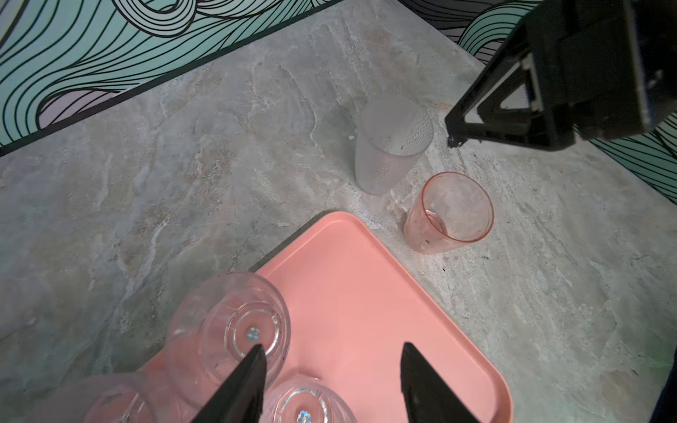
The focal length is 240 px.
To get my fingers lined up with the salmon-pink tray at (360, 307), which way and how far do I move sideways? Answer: 3.0 centimeters to the right
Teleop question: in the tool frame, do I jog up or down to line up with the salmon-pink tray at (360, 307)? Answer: Down
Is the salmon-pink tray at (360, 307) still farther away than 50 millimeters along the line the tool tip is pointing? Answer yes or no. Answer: Yes
